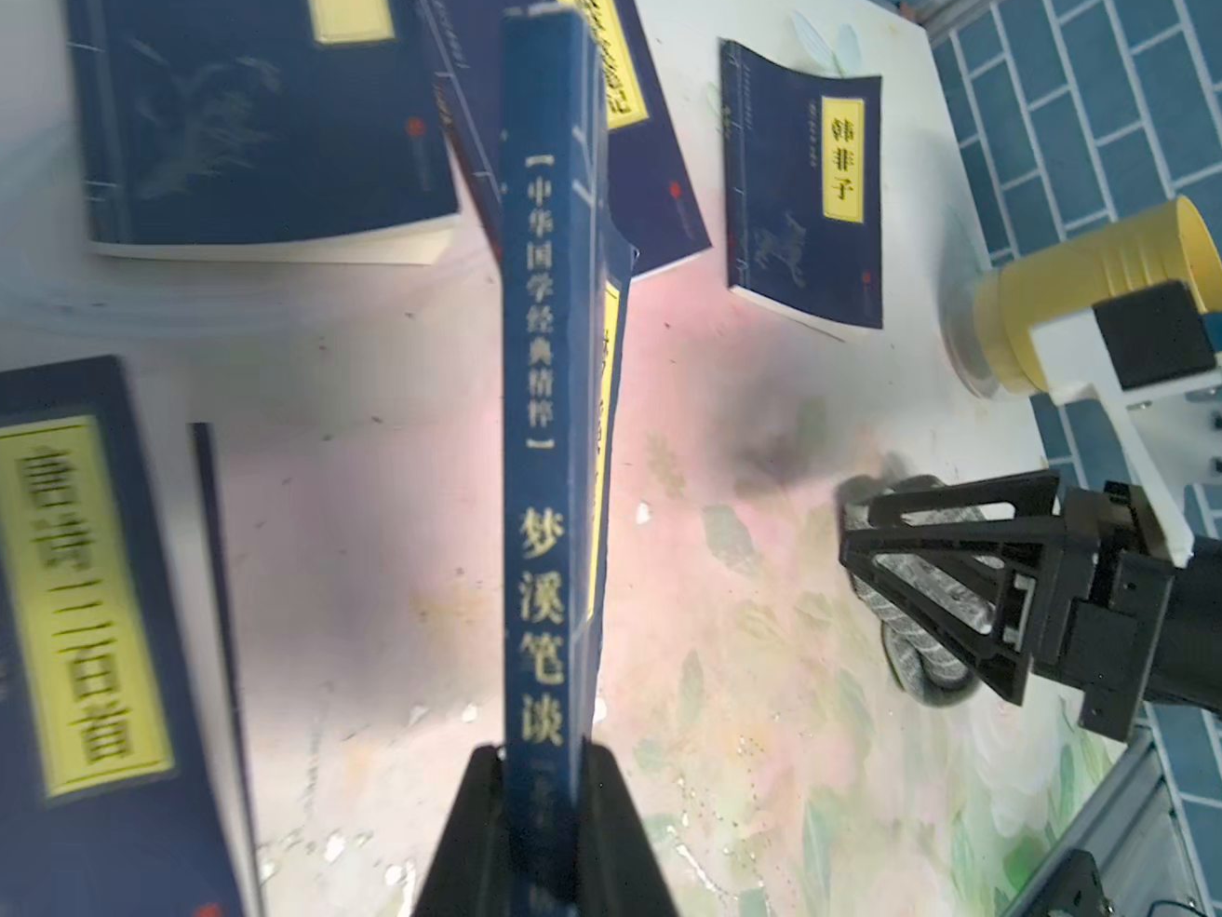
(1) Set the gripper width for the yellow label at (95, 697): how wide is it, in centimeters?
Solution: 3.0 centimeters
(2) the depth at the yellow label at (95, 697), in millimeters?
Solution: 165 millimeters
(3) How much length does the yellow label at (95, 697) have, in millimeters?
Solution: 90 millimeters
